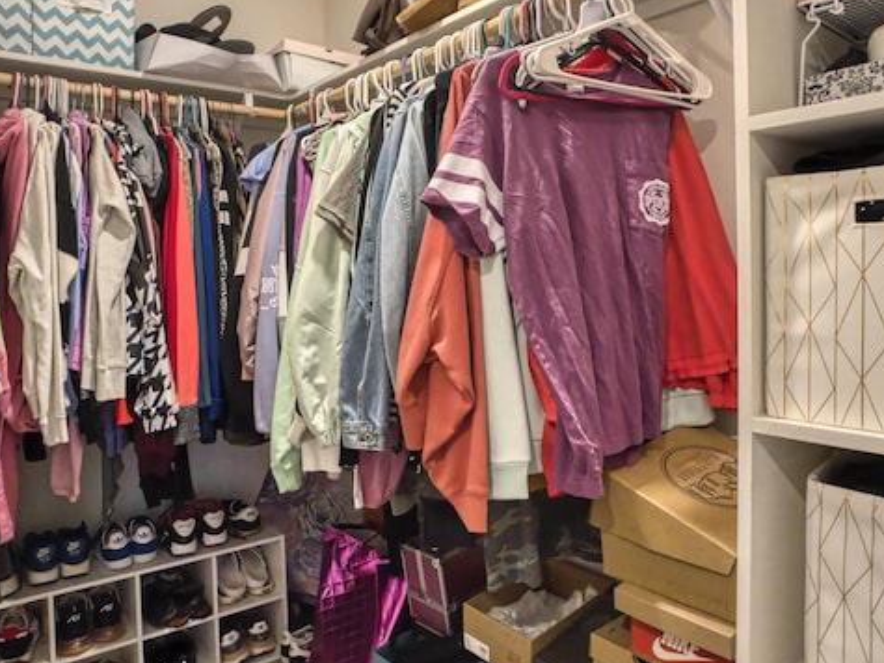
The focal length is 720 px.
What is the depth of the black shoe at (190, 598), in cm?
222.9
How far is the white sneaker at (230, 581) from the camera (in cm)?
229.5
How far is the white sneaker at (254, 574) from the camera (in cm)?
236.1
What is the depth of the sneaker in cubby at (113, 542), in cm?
213.3
